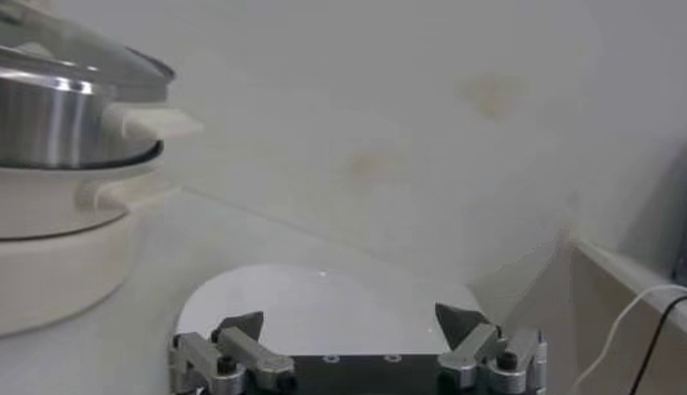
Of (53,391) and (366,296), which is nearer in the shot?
(53,391)

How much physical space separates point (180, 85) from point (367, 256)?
16.23 inches

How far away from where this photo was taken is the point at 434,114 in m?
0.69

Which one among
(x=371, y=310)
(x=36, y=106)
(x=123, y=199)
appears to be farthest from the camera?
(x=371, y=310)

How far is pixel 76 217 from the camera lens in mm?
318

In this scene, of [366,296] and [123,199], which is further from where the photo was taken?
[366,296]

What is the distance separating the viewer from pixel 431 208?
2.397 ft

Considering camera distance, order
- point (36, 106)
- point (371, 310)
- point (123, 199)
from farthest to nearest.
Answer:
point (371, 310) → point (123, 199) → point (36, 106)

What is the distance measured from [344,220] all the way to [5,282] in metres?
0.50

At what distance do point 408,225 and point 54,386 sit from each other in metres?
0.55

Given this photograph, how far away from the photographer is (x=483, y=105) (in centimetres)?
68.8

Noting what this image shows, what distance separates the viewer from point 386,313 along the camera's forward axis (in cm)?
55.1

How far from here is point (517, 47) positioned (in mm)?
666

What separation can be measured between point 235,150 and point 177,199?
0.12 m

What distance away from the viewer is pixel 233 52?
0.67 m

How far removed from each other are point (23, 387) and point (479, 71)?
66.8 centimetres

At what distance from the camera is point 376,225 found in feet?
2.42

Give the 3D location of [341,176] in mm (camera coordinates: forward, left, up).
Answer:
(715, 4, 35)

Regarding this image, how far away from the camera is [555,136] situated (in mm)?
701

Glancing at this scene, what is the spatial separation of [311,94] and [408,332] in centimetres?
38.7

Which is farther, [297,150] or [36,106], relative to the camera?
[297,150]

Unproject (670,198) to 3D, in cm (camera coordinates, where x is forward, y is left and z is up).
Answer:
(73.2, -55.4, -0.1)

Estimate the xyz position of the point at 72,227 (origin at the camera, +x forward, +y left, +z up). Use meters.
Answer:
(0.320, 0.207, -0.023)
